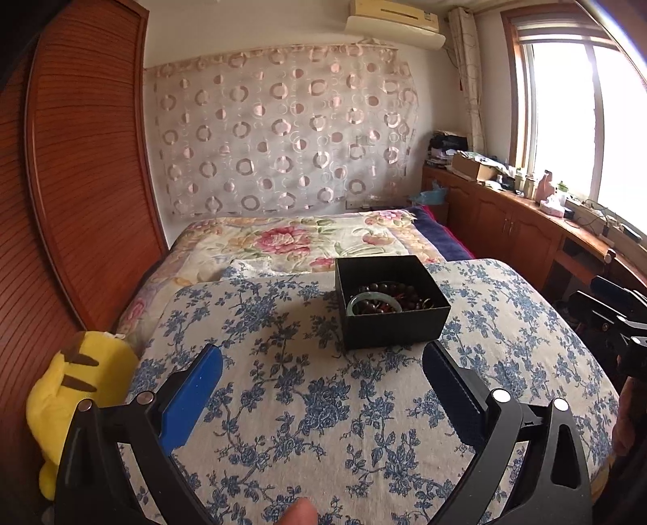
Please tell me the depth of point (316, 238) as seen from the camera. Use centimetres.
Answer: Roughly 123.4 centimetres from the viewpoint.
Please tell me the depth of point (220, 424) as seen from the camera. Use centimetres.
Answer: Roughly 20.5 centimetres from the viewpoint.
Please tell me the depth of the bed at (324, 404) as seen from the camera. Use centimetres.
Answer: Roughly 23.1 centimetres from the viewpoint.
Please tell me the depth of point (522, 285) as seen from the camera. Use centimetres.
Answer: Roughly 38.3 centimetres from the viewpoint.
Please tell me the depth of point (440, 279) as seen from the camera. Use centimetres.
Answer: Roughly 41.2 centimetres from the viewpoint.
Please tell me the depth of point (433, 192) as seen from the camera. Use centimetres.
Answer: Roughly 175.7 centimetres from the viewpoint.
